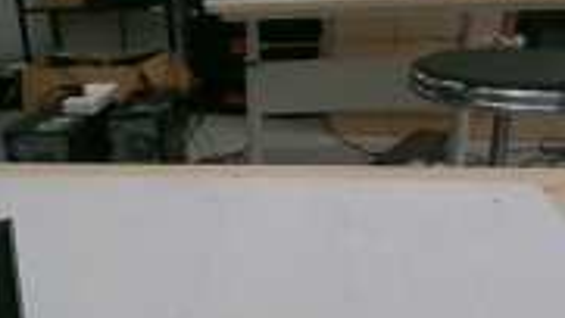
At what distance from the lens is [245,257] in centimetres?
35.0

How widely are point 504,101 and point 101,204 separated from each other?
783mm

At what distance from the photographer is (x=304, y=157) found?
250.4 cm

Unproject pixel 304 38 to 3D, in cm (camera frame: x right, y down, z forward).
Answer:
(8.0, -46.5, 273.8)

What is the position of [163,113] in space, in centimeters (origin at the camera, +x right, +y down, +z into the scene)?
(-32.7, -12.1, 186.0)

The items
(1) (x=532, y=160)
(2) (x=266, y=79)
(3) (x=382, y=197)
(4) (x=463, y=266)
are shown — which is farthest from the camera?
(1) (x=532, y=160)

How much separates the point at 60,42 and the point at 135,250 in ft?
10.820

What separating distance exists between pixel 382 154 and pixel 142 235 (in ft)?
6.816

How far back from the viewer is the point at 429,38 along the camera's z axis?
2.490 m

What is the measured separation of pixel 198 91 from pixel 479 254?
8.991ft

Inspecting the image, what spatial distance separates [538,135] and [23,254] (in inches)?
99.18

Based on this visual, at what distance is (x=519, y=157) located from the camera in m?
2.468

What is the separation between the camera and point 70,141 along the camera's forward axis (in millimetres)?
1632

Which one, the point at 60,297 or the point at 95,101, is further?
the point at 95,101

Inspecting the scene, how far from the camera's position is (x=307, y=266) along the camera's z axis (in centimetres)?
34.0

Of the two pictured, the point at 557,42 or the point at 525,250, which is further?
the point at 557,42

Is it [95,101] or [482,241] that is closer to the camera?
[482,241]

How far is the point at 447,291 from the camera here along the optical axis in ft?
1.043

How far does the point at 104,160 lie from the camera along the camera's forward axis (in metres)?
1.807

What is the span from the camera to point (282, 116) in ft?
9.880

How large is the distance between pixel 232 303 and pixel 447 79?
858 mm

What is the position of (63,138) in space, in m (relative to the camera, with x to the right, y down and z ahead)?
(-0.525, -0.048, 1.607)

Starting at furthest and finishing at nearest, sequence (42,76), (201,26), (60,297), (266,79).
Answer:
1. (201,26)
2. (42,76)
3. (266,79)
4. (60,297)
